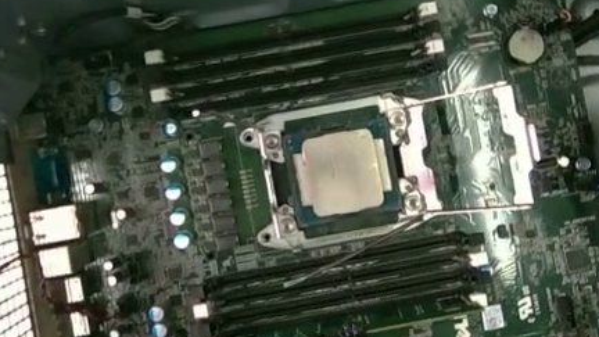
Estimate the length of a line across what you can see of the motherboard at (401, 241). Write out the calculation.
Real span ~ 28.9 cm
Opposite edges: (81, 286), (596, 214)
Span in pixels = sqrt((596 - 81)**2 + (286 - 214)**2) = 520 px
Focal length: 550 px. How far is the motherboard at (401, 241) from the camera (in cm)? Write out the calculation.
Depth = focal length * real span / span in pixels = 550 * 28.9 / 520 = 30.6 cm
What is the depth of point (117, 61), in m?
0.306
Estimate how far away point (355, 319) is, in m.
0.302
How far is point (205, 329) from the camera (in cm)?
28.4
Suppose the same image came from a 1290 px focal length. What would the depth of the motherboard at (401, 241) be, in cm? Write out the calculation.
Depth = focal length * real span / span in pixels = 1290 * 28.9 / 520 = 71.7 cm
